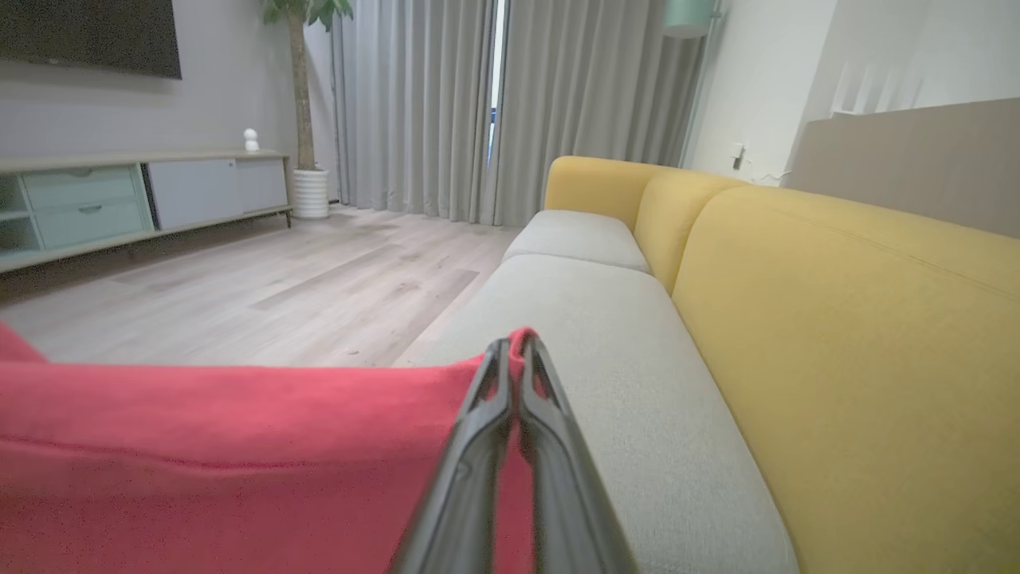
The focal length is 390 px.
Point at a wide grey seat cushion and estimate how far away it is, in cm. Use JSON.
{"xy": [551, 236], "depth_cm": 165.5}
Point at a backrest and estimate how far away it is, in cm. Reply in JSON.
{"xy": [848, 300], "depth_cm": 48.0}
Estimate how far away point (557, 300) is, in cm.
93.2
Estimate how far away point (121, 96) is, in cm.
178.9
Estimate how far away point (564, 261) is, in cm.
127.0
